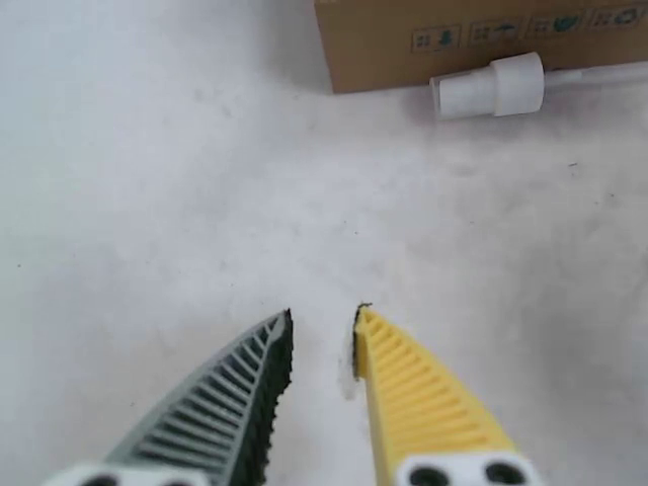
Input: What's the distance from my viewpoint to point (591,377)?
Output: Around 160 millimetres.
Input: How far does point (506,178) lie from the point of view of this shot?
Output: Around 190 millimetres.
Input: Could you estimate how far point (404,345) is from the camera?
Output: Around 115 millimetres.
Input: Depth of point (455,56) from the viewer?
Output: Around 193 millimetres.
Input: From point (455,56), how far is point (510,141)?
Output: Around 43 millimetres.
